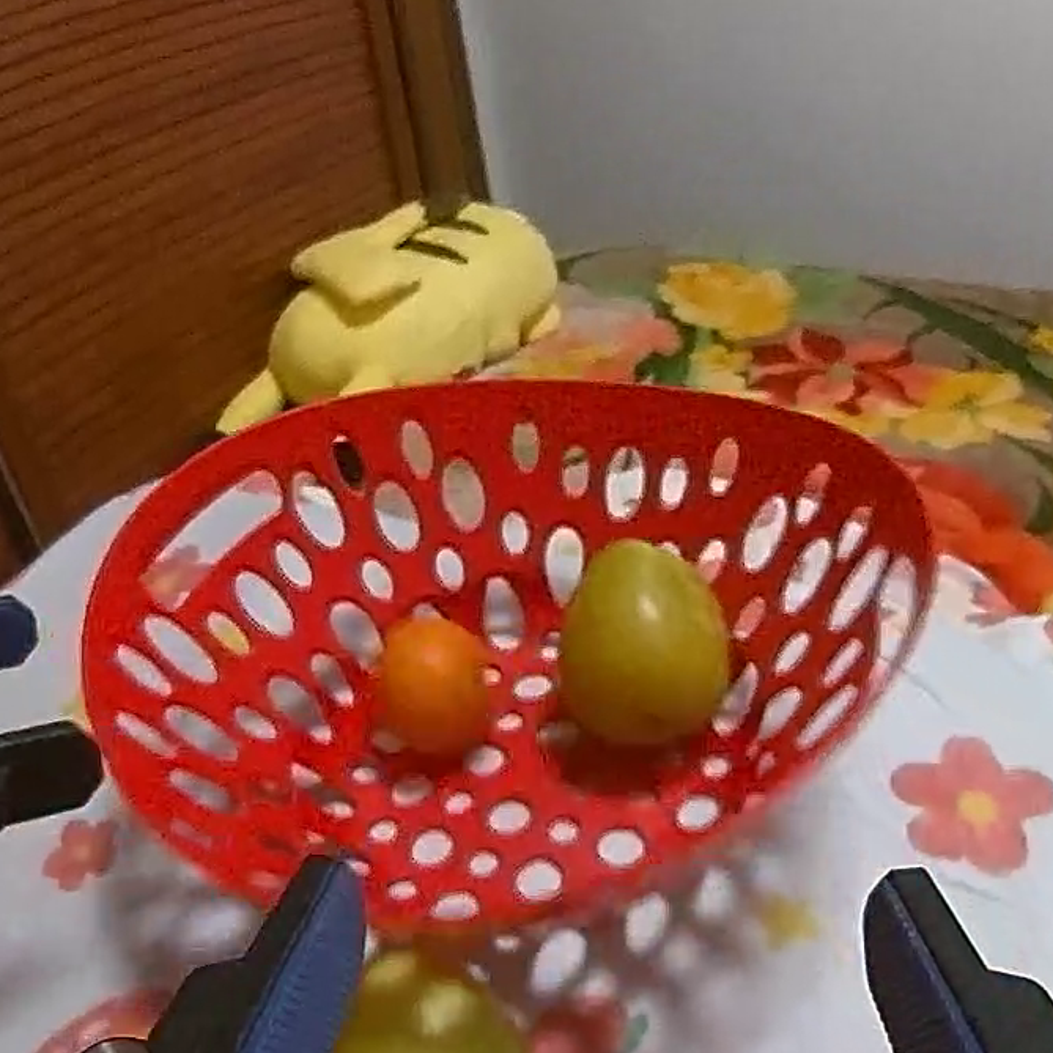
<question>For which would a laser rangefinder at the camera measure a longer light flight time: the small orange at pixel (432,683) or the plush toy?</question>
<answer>the plush toy</answer>
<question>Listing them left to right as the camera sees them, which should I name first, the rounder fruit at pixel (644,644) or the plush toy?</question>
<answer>the plush toy</answer>
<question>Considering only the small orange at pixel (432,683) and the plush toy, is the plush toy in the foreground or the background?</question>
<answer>the background</answer>
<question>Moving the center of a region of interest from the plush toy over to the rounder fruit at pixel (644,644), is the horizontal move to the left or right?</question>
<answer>right</answer>
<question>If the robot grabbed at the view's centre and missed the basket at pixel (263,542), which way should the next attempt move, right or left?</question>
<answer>left</answer>
